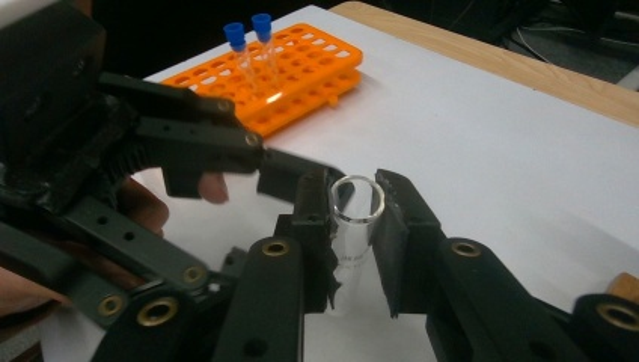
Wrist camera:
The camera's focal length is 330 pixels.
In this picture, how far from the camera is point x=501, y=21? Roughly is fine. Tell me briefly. Roughly 60 inches from the viewpoint.
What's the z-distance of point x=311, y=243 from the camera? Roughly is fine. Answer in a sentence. I'd say 3 inches.
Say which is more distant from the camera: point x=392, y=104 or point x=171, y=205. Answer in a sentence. I'd go with point x=392, y=104.
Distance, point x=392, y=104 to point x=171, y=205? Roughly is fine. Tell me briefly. About 10 inches apart.
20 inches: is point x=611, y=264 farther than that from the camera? No.
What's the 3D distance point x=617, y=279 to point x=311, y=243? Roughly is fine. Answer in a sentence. The distance is about 9 inches.
